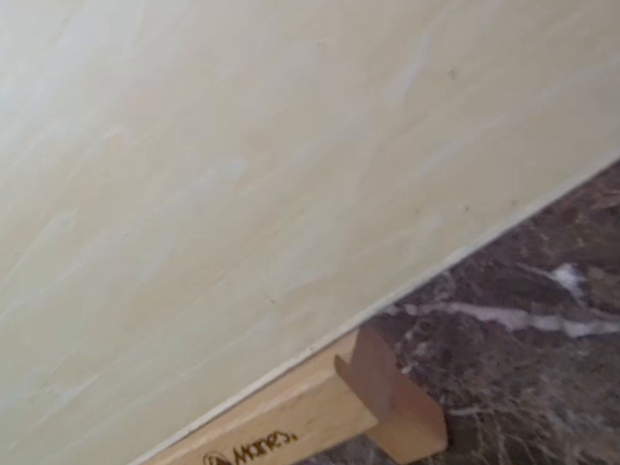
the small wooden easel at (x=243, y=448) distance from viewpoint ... 16.3 centimeters
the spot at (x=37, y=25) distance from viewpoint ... 11.9 centimeters
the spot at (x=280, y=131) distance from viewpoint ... 11.8 centimeters
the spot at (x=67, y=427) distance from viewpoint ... 18.7 centimeters
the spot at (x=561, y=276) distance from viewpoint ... 18.4 centimeters
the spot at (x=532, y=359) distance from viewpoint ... 17.9 centimeters
